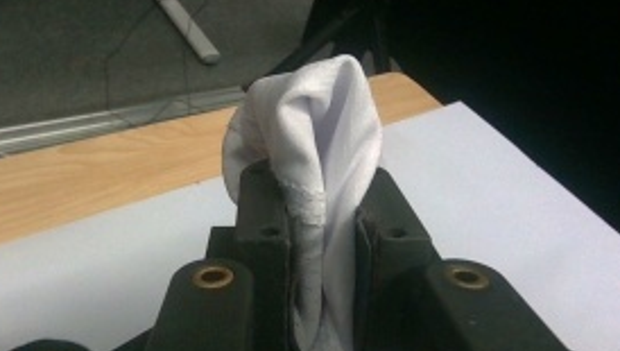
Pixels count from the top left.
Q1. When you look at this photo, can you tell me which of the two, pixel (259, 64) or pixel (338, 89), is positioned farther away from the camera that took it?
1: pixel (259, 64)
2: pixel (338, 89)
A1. 1

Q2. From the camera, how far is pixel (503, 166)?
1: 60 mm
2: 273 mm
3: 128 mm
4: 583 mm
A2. 4

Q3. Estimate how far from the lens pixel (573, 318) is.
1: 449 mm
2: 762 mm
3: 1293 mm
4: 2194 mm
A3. 1

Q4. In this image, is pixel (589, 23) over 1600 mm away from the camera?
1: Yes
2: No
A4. 2

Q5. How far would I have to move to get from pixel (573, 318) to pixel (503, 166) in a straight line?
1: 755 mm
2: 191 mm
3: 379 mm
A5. 2

